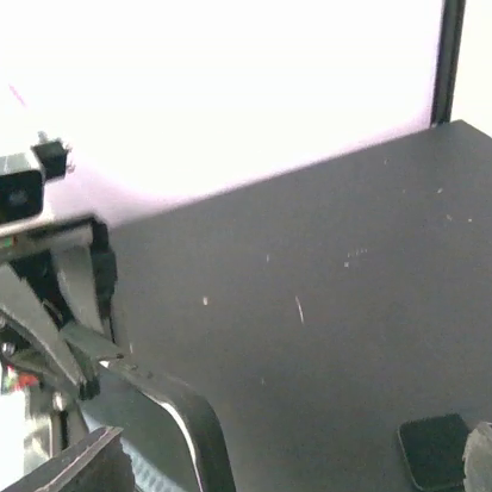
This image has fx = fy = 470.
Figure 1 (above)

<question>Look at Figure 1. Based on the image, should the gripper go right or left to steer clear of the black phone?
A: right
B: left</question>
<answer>B</answer>
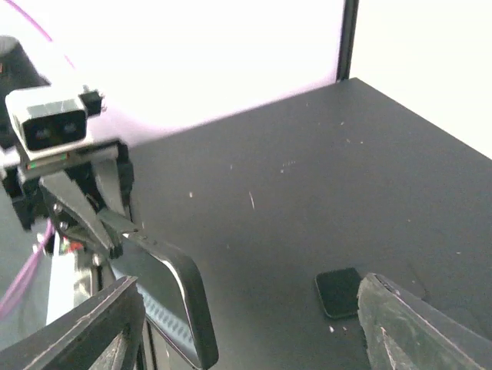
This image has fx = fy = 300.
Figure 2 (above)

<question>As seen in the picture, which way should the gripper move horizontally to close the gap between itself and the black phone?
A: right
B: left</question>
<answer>A</answer>
